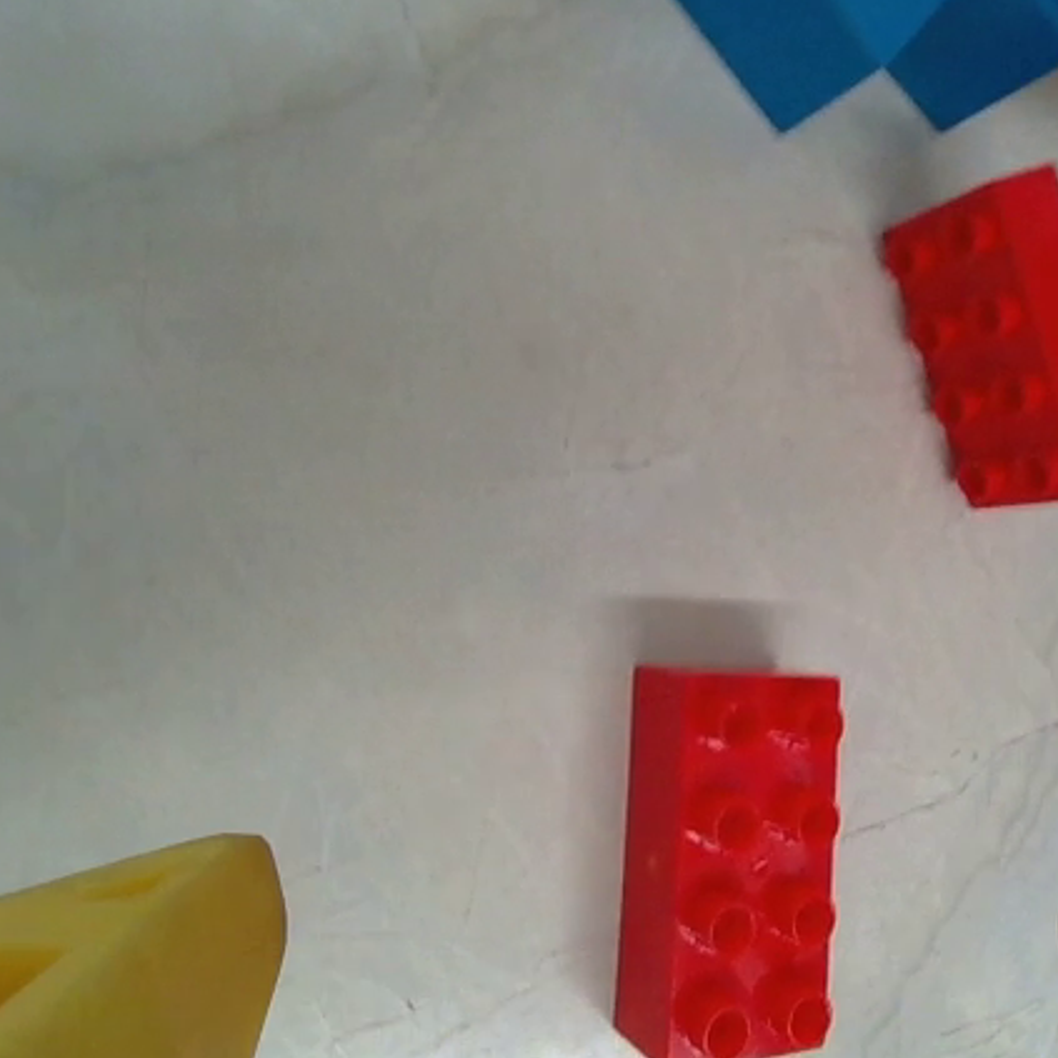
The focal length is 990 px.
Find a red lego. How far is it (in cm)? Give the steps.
Pixel: (726, 919)
Endpoints: (627, 868), (832, 879)
Size in the image = √((832 - 627)² + (879 - 868)²) = 205 px
Actual size ≈ 3.5 cm
Depth = focal length × actual size / size in the image = 990 × 3.5 / 205 = 16.9 cm
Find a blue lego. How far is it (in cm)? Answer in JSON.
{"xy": [1026, 11], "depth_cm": 18.5}
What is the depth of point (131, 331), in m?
0.14
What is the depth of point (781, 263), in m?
0.20
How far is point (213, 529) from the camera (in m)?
0.14
